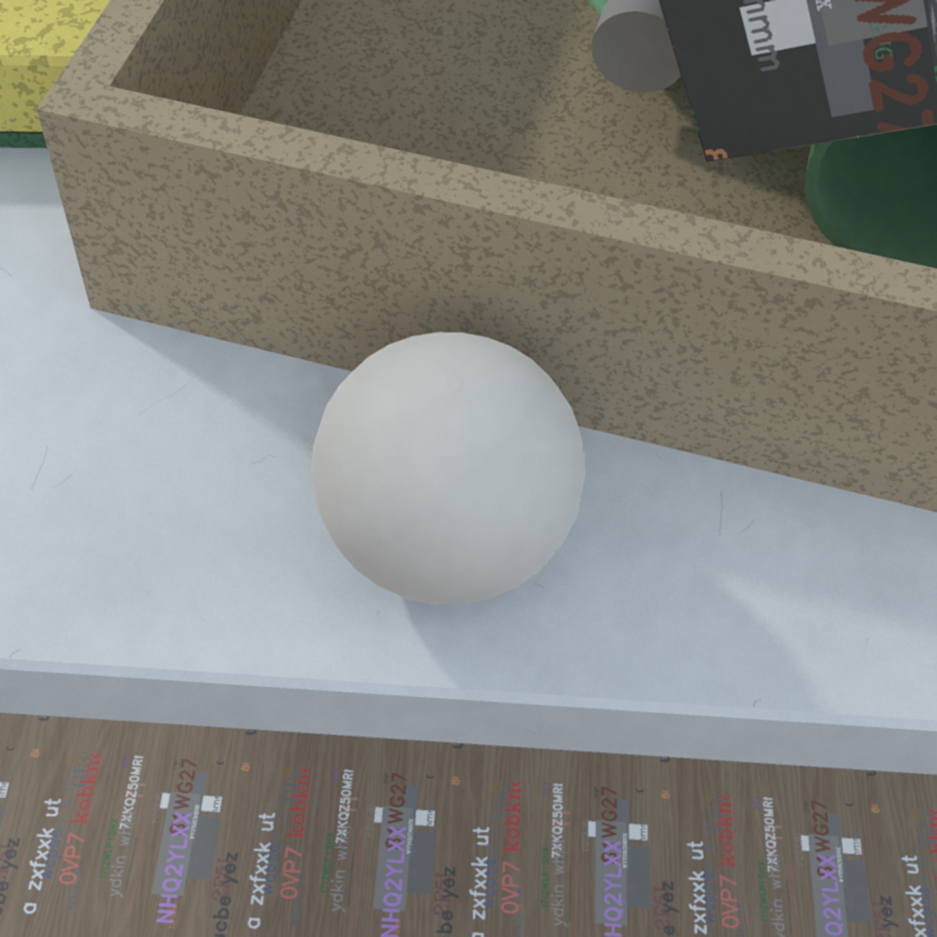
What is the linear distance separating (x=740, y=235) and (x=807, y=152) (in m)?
0.139

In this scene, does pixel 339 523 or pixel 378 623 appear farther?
pixel 378 623

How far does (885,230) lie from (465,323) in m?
0.148

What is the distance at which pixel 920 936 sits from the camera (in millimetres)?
1005

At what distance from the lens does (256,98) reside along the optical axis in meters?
0.466

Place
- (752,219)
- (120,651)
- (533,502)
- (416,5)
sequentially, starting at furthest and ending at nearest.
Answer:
(416,5)
(752,219)
(120,651)
(533,502)

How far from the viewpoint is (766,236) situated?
33.9 cm

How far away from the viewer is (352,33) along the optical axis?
0.487m

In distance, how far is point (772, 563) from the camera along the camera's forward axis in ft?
1.230

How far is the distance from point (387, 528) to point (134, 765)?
797mm

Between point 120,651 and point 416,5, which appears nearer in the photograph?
point 120,651

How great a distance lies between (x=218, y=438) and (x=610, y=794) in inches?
28.85

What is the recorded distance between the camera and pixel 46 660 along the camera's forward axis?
13.80 inches

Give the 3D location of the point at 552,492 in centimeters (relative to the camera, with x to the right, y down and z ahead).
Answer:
(1.9, 0.5, 32.5)

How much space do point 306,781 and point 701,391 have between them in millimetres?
748

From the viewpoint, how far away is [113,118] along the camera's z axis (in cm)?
35.3

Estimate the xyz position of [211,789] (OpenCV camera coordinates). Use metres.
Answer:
(-0.190, 0.237, 1.046)

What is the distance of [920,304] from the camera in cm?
32.9

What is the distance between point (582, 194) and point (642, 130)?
131mm

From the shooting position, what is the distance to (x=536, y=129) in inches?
18.22

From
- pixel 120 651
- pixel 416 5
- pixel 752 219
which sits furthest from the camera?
pixel 416 5

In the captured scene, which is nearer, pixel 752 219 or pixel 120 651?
pixel 120 651

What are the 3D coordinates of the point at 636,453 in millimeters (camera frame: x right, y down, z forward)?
(47, -4, 394)
